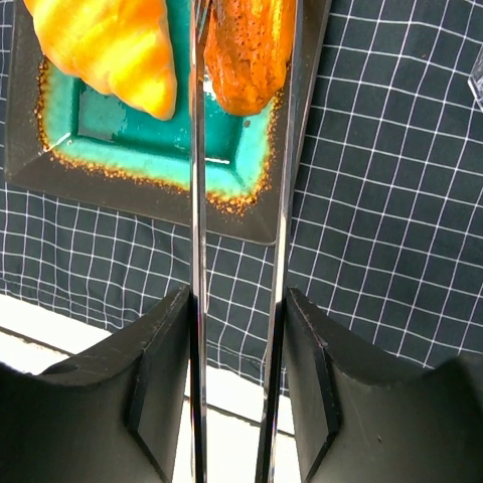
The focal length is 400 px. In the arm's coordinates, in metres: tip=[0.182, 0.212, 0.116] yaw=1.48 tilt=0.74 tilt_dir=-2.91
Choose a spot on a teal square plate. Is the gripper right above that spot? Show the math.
Teal square plate: pixel (82, 146)
Where the gripper would land: (287, 244)
Offset right in the picture ≈ -0.144 m
Offset up in the picture ≈ 0.066 m
Picture right, in the arm's axes = (cos(yaw), sin(yaw)) = (cos(1.48), sin(1.48)) = (0.091, 0.996)
Picture up, in the arm's axes = (-sin(yaw), cos(yaw)) = (-0.996, 0.091)
Move = offset right * picture right + offset up * picture up = -0.144 * (0.091, 0.996) + 0.066 * (-0.996, 0.091) = (-0.079, -0.137) m
New position = tip + move = (0.182, 0.212) + (-0.079, -0.137) = (0.103, 0.075) m
Distance to move = sqrt((-0.079)^2 + (-0.137)^2) = 0.158 m
Lined up (within 0.02 m)? 0.158 >= 0.02, so no
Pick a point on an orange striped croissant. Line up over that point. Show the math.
Orange striped croissant: pixel (113, 44)
Where the gripper would land: (287, 244)
Offset right in the picture ≈ -0.091 m
Offset up in the picture ≈ 0.117 m
Picture right, in the arm's axes = (cos(yaw), sin(yaw)) = (cos(1.48), sin(1.48)) = (0.091, 0.996)
Picture up, in the arm's axes = (-sin(yaw), cos(yaw)) = (-0.996, 0.091)
Move = offset right * picture right + offset up * picture up = -0.091 * (0.091, 0.996) + 0.117 * (-0.996, 0.091) = (-0.125, -0.080) m
New position = tip + move = (0.182, 0.212) + (-0.125, -0.080) = (0.057, 0.132) m
Distance to move = sqrt((-0.125)^2 + (-0.080)^2) = 0.148 m
Already lined up (within 0.02 m)? 0.148 >= 0.02, so no
